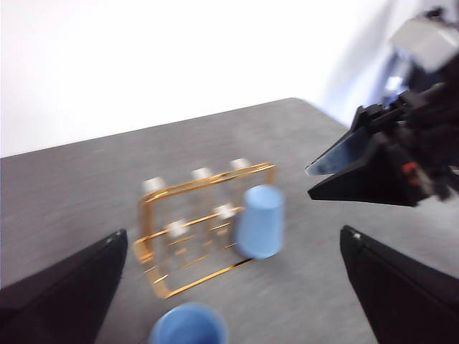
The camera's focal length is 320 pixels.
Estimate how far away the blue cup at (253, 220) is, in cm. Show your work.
Physical size: about 7.7 cm
Endpoints: (238, 220), (282, 222)
Size in pixels = sqrt((282 - 238)^2 + (222 - 220)^2) = 44 px
Distance = focal length * physical size / size in pixels = 320 * 7.7 / 44 = 56.0 cm
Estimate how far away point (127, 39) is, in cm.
72.4
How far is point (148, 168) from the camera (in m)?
0.76
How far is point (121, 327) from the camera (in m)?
0.48
